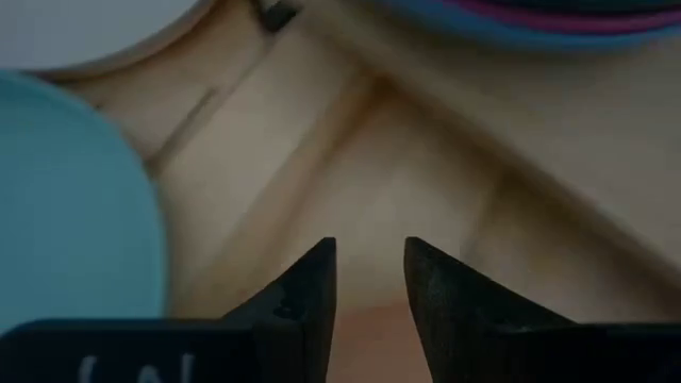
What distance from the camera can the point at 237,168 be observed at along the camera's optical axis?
0.541ft

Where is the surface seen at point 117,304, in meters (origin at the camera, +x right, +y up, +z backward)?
(-0.096, -0.047, -0.145)

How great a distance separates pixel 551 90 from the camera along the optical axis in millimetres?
131

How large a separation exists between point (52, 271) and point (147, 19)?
4.93 inches

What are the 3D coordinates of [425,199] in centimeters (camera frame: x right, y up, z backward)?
(4.0, -0.2, -16.9)

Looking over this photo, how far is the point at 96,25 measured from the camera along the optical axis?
0.552 feet

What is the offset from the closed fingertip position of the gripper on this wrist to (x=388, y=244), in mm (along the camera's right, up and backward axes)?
(12, -4, -53)

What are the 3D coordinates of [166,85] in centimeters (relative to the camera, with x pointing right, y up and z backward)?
(-8.8, 5.5, -17.1)

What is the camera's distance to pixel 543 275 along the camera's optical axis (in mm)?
164

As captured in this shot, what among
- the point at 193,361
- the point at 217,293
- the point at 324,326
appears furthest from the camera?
the point at 217,293

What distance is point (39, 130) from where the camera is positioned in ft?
0.518

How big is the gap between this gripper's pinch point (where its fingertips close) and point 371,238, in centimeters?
5.3

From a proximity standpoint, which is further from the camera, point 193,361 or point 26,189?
point 26,189

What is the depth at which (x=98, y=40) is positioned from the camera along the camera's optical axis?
0.165 m

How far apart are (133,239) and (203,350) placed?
0.461 ft

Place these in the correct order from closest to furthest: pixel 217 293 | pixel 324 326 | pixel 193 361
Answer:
pixel 193 361 → pixel 324 326 → pixel 217 293

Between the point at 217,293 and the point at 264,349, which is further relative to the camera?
the point at 217,293

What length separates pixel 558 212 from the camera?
0.563 feet

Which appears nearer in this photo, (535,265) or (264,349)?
(264,349)

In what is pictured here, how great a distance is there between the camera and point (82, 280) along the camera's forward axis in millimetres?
147

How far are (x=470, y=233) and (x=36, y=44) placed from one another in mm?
228

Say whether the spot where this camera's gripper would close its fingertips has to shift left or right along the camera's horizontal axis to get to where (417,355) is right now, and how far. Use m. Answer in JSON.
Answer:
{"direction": "right", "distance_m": 0.023}

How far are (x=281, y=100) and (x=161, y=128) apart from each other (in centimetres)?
6.0

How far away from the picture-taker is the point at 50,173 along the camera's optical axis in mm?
155

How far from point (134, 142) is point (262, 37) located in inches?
3.26

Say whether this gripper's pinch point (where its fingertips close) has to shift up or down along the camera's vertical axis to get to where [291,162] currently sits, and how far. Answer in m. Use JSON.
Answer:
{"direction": "up", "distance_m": 0.035}
